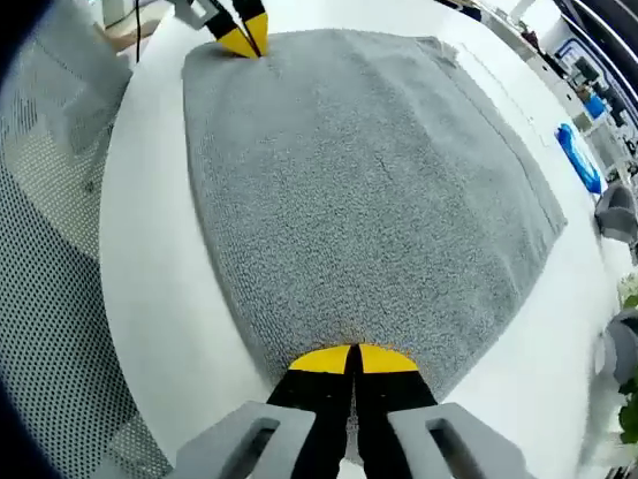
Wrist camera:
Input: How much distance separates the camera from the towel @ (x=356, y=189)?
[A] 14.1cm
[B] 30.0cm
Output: [A] 14.1cm
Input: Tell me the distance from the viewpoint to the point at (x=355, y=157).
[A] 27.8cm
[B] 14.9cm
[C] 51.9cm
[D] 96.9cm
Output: [B] 14.9cm
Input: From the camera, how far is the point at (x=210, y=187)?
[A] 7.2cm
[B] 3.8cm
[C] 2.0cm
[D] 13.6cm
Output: [D] 13.6cm
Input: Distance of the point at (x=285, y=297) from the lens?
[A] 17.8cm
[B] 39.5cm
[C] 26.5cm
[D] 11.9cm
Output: [D] 11.9cm
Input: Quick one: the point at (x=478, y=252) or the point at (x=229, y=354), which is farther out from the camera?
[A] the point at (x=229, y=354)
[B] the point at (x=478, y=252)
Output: [B] the point at (x=478, y=252)
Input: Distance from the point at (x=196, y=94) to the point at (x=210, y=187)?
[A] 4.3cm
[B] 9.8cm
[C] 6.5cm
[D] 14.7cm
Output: [B] 9.8cm
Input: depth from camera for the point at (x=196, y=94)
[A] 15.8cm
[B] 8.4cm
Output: [A] 15.8cm
